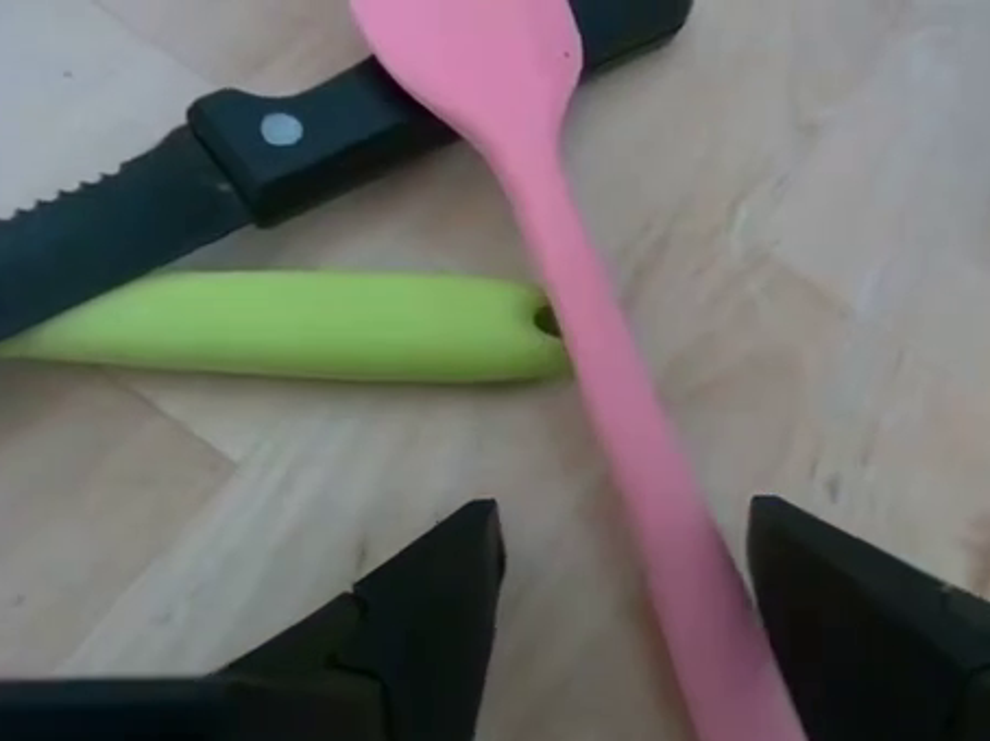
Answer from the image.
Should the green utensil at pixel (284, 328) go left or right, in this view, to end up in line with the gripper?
right
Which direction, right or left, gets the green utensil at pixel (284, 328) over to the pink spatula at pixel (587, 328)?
right
